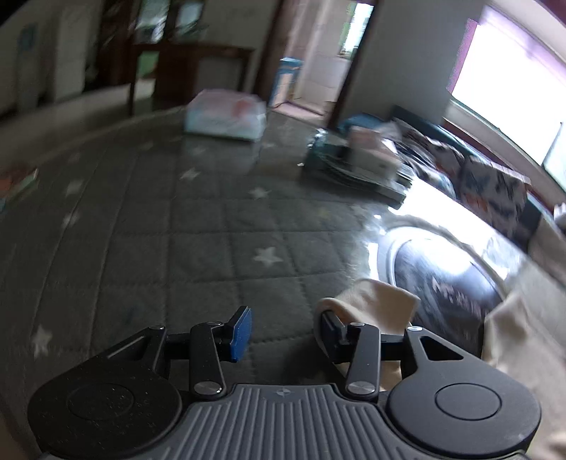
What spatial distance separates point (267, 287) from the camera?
0.682ft

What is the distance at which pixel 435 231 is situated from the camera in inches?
14.39

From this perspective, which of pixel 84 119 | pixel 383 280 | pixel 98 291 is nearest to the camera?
pixel 98 291

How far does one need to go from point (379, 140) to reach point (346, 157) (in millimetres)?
66

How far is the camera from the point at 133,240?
20.2 centimetres

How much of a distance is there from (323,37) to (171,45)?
2813mm

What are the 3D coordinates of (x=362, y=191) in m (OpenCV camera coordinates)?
(0.118, -0.087, 0.378)

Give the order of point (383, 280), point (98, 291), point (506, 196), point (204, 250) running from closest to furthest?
point (98, 291) → point (204, 250) → point (383, 280) → point (506, 196)

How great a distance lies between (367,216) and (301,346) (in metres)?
0.213

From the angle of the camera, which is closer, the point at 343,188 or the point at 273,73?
the point at 343,188

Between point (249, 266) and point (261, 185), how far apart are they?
0.132 meters

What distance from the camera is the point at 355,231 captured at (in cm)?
29.9

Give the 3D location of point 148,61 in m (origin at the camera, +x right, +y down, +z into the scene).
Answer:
(-1.595, -2.224, 2.206)

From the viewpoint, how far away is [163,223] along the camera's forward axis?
225 millimetres

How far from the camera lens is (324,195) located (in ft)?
1.106

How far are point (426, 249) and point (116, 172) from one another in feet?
1.346

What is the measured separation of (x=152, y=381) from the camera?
0.059 m

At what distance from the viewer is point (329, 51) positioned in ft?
10.523

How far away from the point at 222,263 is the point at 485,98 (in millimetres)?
2989

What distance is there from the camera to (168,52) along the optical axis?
1.541m

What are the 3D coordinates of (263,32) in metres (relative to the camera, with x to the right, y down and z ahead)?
(-0.176, -1.869, 1.689)

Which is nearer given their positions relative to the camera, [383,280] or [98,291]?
[98,291]

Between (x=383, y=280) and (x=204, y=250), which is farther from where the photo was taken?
(x=383, y=280)
